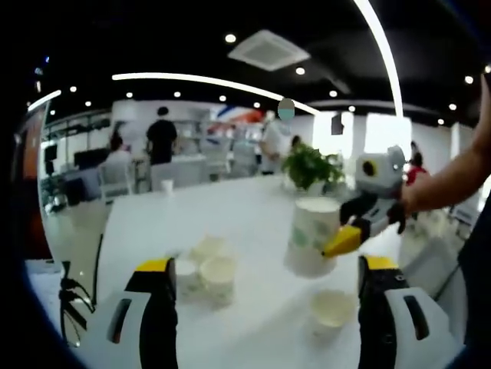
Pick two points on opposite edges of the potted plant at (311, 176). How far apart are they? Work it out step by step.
Real size ≈ 24.0 cm
Opposite edges: (307, 191), (319, 151)
Size in pixels = √((319 - 307)² + (191 - 151)²) = 42 px
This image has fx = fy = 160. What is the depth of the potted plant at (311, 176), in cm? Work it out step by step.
Distance from the camera = focal length · real size / size in pixels = 160 · 24.0 / 42 = 91.4 cm
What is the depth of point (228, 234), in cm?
53.3
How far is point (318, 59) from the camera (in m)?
2.275
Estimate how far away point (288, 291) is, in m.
0.305
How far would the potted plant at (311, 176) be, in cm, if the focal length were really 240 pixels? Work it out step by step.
Distance from the camera = focal length · real size / size in pixels = 240 · 24.0 / 42 = 137.1 cm
